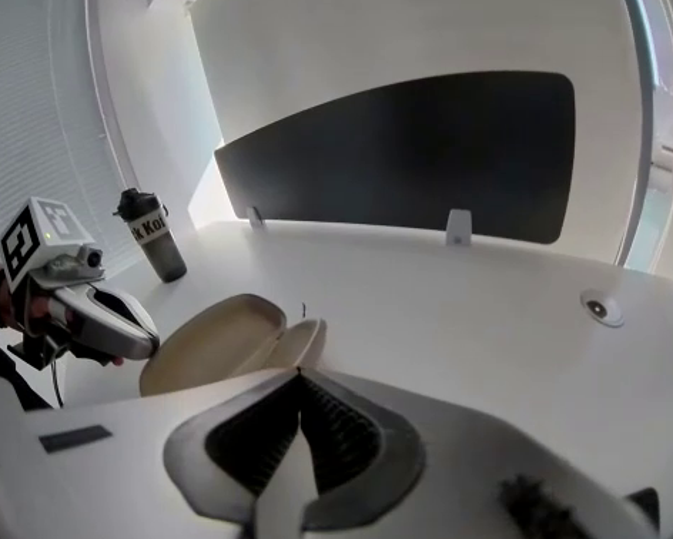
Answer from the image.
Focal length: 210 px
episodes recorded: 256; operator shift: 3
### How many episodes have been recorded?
256 episodes have been recorded.

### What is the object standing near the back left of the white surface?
It is a dark shaker-style bottle with a light band of lettering around it.

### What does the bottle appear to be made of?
It appears to be made of plastic.

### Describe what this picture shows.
A gripper in the foreground and another at the left are over a white desk holding an open tan container and a bottle, with a dark divider panel along the back.

### Tell me the distance from the viewpoint to the table located at [415, 310]. Answer in millimetres. Reply in plain English.
249 mm.

